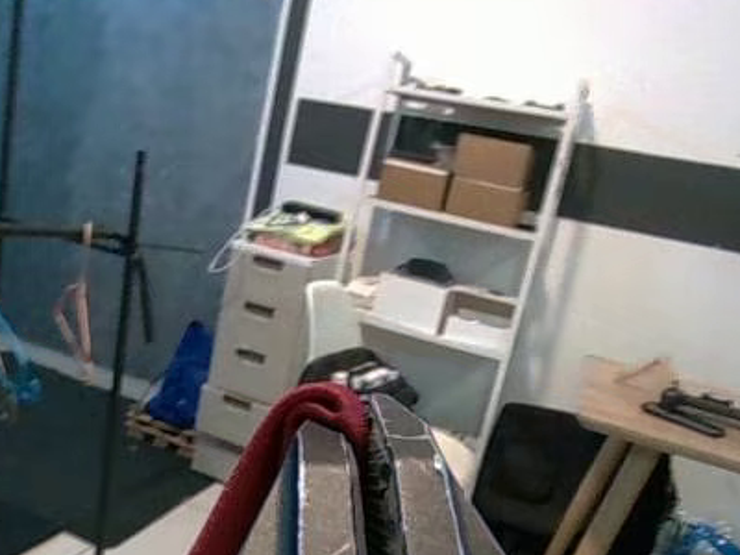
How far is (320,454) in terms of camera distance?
83mm

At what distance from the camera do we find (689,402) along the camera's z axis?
5.067 feet

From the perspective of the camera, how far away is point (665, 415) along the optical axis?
148.2cm

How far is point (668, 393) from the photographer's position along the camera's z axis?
1.549 metres

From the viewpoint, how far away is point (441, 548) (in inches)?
2.79

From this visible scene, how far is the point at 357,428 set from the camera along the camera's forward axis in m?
0.090
